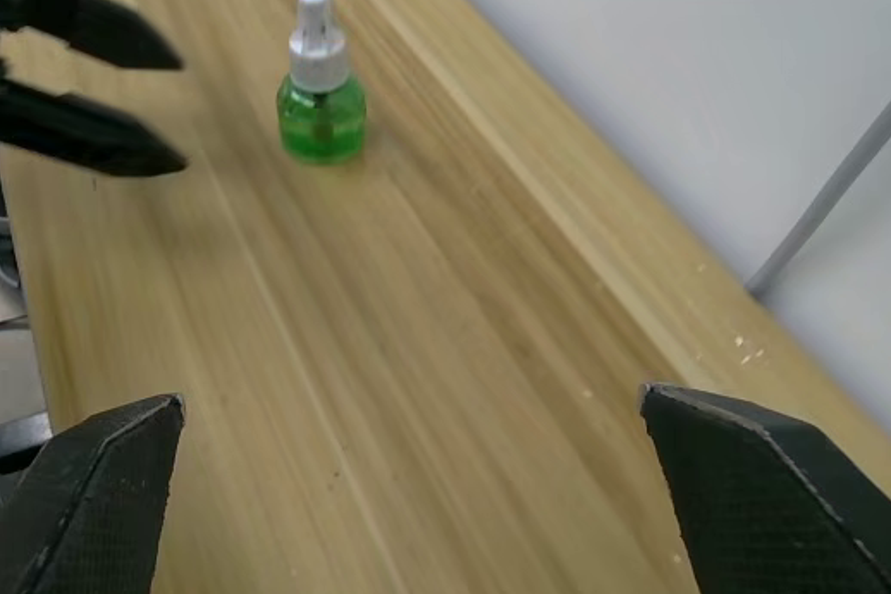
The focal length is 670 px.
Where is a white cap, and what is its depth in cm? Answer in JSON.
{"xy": [317, 57], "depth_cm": 30.9}
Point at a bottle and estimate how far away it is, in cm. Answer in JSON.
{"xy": [320, 100], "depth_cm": 32.3}
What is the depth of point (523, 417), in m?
0.269
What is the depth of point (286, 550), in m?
0.241
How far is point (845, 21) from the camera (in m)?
0.223
